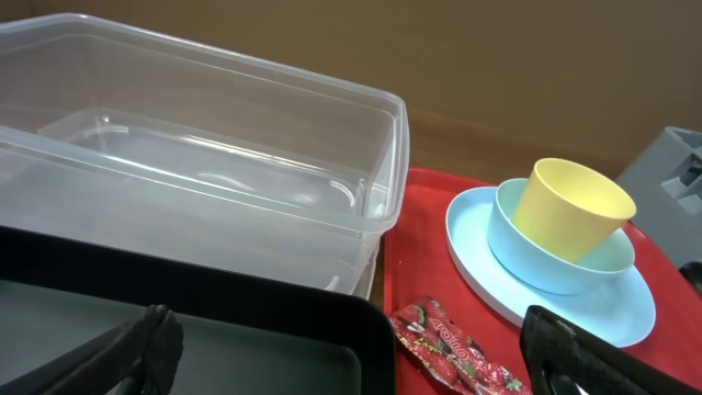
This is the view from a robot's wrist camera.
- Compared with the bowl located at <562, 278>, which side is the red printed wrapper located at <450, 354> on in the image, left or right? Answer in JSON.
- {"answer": "left"}
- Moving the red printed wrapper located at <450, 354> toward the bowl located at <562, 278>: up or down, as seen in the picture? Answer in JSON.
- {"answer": "up"}
